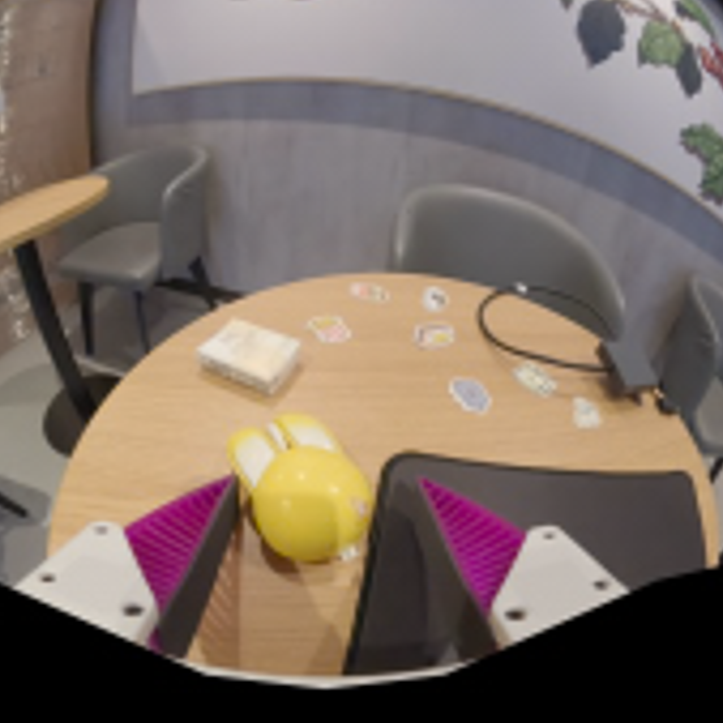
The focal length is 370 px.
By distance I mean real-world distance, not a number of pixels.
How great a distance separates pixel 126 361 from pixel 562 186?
69.35 inches

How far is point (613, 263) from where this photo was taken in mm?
1113

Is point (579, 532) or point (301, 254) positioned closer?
point (579, 532)

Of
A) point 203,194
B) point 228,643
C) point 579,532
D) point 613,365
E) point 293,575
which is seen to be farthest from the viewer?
point 203,194

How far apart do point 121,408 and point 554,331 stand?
0.422 m

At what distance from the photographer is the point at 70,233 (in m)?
1.134

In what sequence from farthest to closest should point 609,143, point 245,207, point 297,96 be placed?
point 245,207
point 297,96
point 609,143

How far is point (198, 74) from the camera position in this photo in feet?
3.264

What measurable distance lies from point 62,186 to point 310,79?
86.3cm

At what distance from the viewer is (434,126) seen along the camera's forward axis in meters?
1.017

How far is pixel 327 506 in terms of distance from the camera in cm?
16.0

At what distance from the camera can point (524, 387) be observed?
300 mm

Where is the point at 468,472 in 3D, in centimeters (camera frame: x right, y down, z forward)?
(6.9, 7.1, 22.6)

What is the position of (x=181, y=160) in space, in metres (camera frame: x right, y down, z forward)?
(-0.707, -0.812, 1.222)

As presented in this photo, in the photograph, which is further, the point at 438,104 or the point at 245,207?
the point at 245,207

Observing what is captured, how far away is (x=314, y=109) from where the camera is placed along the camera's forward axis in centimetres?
106.2

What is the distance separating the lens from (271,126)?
3.706 feet

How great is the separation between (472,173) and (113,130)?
5.329 feet

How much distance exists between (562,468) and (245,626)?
22.4 cm

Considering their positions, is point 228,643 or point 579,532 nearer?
point 228,643

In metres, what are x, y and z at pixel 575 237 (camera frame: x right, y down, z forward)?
(0.612, -0.339, 0.887)

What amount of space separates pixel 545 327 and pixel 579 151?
0.985 meters

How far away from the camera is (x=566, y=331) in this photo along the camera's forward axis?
38.4 cm
